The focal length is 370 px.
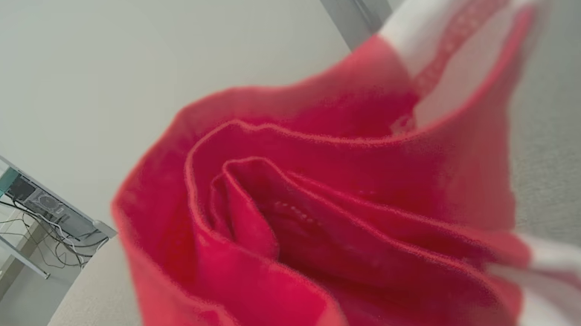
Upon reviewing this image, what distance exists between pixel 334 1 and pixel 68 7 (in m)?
0.411

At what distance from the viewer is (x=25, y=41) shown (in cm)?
59.3

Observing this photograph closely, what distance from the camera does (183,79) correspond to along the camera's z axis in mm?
617

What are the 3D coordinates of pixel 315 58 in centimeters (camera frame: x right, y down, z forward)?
(3.3, -15.3, 55.3)

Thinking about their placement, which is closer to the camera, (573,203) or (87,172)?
(573,203)

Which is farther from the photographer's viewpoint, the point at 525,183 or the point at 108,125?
the point at 108,125

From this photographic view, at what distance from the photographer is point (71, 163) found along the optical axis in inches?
31.94

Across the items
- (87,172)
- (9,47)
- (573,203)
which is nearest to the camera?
(573,203)

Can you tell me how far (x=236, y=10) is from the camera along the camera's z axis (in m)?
0.519

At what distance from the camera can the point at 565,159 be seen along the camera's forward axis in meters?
0.219

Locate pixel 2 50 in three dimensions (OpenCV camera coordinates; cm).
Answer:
(-53.1, -21.2, 60.9)

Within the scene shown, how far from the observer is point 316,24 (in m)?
0.516

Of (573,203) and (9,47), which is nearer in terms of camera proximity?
(573,203)

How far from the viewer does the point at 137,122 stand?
70.3cm

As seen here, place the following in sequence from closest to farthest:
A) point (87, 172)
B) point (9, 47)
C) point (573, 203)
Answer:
1. point (573, 203)
2. point (9, 47)
3. point (87, 172)

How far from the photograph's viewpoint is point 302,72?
1.876ft

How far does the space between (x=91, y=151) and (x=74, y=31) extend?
11.50 inches

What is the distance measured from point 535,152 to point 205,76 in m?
0.492

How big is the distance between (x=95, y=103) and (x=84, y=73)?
0.216 ft

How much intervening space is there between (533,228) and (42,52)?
73.5 cm

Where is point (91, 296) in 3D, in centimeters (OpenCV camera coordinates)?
(-28.1, 19.0, 47.1)

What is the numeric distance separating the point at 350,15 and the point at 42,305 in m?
1.406

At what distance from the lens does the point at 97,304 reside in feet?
1.426
